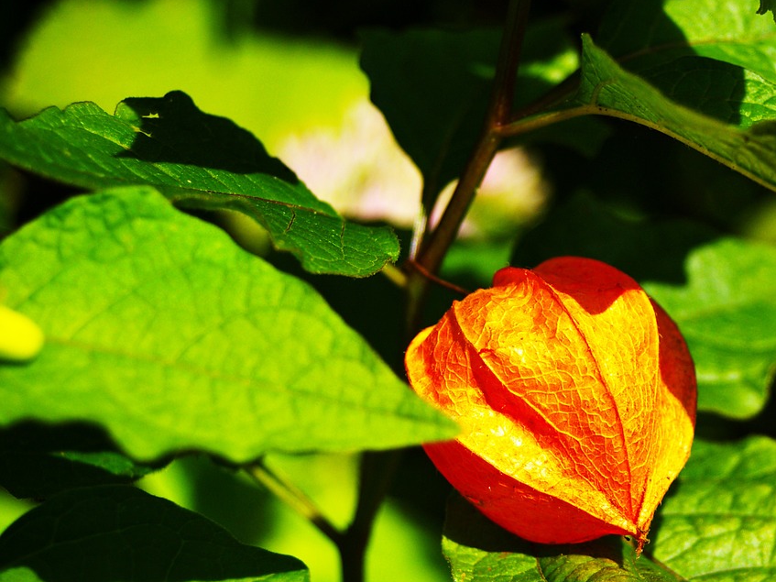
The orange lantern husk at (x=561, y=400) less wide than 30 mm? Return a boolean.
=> false
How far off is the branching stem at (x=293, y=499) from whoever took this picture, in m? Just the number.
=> 0.271
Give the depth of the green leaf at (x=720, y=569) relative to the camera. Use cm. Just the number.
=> 23.8
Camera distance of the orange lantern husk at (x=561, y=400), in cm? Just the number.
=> 22.1
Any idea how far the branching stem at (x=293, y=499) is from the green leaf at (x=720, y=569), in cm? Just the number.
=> 8.0
